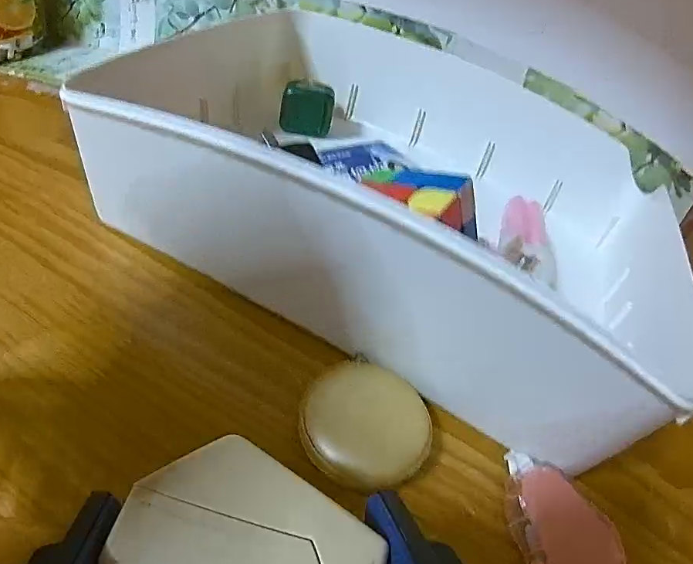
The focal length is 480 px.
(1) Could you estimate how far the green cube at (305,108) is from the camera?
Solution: Depth: 339 millimeters.
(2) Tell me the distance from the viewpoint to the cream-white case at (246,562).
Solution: It's 86 millimeters away.
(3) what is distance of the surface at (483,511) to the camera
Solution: I'd say 178 millimeters.
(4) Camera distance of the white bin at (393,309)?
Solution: Somewhere near 181 millimeters.
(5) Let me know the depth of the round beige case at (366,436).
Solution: 174 millimeters from the camera.
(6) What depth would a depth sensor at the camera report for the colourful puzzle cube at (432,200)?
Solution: It's 199 millimeters away.
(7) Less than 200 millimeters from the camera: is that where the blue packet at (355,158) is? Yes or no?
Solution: no
